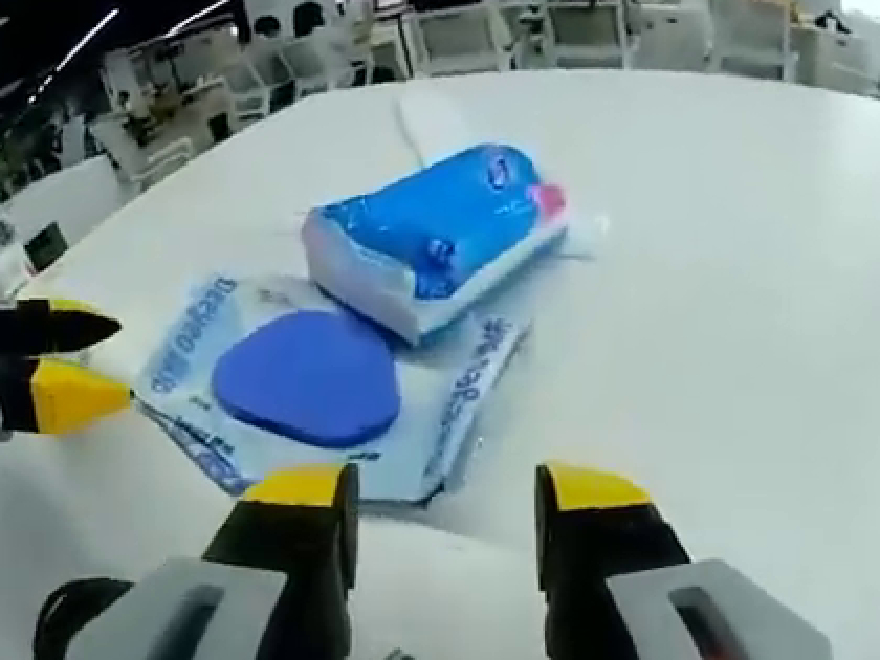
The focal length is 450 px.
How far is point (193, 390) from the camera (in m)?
0.223
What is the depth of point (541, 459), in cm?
16.5
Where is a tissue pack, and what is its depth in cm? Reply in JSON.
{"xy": [409, 252], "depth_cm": 21.0}
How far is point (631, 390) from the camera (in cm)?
18.2
